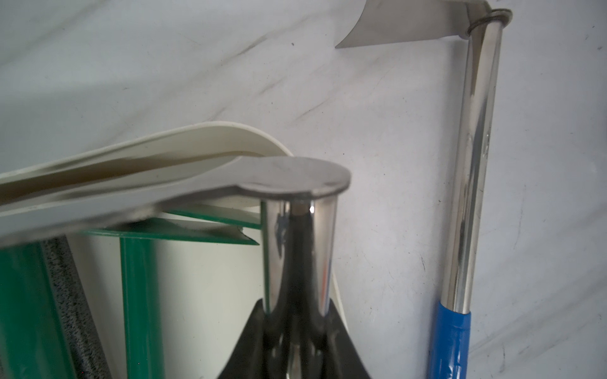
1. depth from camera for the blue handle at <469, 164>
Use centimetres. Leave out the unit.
19.0
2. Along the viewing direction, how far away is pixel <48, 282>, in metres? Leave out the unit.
0.145
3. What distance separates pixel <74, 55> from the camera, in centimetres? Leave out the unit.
17.7
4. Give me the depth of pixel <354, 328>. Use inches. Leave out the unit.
8.0
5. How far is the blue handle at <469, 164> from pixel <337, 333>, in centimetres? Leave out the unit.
19.9
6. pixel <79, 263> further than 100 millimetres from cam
yep
